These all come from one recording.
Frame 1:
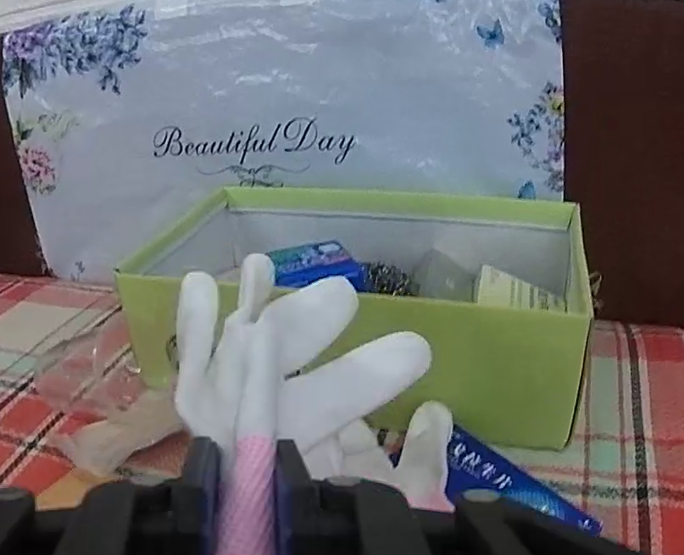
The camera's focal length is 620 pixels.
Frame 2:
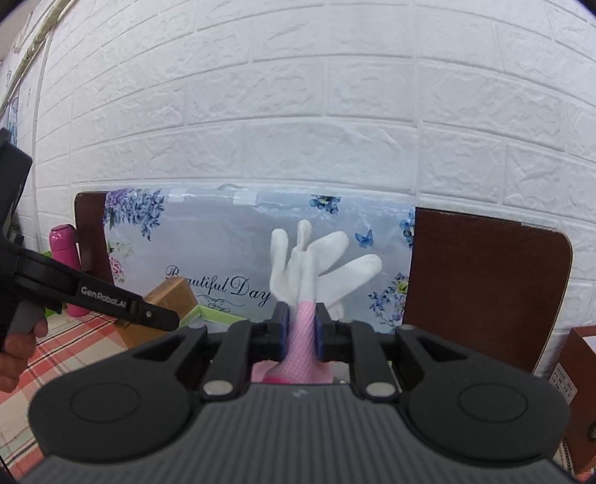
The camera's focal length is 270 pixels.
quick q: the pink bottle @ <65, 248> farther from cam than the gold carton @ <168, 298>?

yes

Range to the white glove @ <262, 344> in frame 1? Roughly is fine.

6 inches

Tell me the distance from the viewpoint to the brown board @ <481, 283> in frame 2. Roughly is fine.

10 inches

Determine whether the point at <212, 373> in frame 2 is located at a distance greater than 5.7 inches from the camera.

no

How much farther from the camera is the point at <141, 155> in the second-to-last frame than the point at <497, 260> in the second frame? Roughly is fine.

11 inches

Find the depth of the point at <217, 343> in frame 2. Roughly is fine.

3 inches

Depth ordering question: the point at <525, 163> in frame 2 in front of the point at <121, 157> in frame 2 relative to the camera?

yes

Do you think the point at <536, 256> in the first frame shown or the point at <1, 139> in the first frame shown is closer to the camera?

the point at <536, 256> in the first frame shown

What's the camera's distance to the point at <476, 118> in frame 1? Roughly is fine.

17 inches

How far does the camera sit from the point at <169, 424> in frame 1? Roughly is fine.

14 inches

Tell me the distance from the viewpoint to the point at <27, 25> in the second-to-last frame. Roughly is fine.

20 inches

